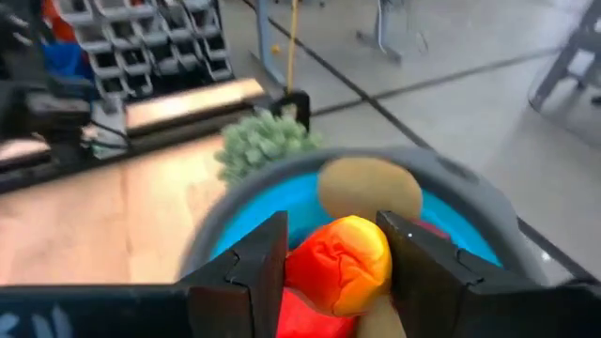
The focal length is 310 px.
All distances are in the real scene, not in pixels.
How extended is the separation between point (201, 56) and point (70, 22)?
0.723 meters

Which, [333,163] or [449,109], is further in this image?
[449,109]

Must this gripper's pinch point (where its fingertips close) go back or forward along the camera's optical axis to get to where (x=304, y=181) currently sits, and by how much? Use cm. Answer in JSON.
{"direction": "forward", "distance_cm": 12.6}

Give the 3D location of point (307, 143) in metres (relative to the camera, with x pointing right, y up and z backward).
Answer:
(0.008, 0.036, -0.396)

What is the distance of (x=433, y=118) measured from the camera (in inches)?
83.77

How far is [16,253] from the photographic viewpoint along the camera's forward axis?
0.412 metres

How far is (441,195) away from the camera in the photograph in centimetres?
21.9

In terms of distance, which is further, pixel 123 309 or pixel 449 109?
pixel 449 109

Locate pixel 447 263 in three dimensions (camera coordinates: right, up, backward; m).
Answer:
(0.032, -0.020, -0.066)

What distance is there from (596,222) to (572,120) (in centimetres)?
96.5

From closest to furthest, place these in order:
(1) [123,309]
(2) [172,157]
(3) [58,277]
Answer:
(1) [123,309]
(3) [58,277]
(2) [172,157]

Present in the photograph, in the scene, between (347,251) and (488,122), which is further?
(488,122)

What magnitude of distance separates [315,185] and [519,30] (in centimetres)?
422.3

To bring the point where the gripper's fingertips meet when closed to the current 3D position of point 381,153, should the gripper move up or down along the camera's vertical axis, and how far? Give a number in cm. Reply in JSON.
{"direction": "up", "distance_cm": 3.2}

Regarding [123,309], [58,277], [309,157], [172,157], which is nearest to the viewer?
[123,309]

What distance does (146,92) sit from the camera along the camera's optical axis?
202.1 cm

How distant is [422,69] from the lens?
266.1 cm

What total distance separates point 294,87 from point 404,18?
2034 mm

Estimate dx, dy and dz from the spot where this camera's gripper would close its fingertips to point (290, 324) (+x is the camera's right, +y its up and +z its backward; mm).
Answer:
(-17, -66, -56)

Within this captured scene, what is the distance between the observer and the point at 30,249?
416 mm

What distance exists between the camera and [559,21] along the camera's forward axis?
138.96 inches

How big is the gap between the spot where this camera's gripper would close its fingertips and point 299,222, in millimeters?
131

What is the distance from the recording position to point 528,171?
68.91 inches

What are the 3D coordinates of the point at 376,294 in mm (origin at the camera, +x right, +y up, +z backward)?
(21, -35, -84)

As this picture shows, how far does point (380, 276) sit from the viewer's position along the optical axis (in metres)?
0.084

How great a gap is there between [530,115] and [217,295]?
2.710m

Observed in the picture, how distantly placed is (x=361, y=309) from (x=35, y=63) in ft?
1.761
